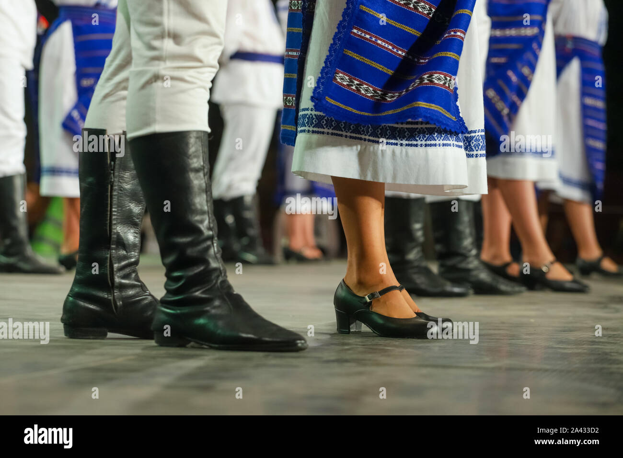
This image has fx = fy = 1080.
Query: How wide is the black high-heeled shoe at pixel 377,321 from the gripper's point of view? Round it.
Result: 0.1 metres
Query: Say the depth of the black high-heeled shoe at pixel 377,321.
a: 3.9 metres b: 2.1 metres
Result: b
